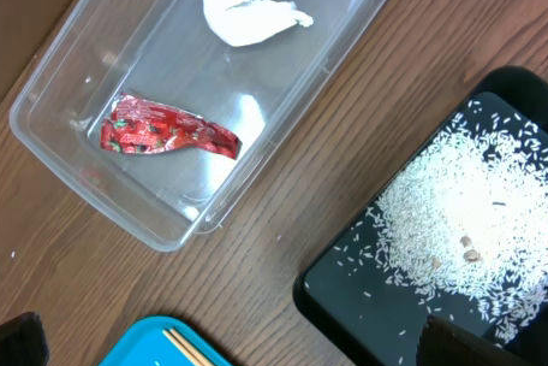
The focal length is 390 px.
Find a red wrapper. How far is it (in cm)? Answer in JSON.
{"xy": [149, 128], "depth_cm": 37.6}
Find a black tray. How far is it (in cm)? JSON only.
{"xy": [331, 301], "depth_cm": 36.8}
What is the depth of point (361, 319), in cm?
36.2
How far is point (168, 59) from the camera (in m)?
0.403
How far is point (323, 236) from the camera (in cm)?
37.4
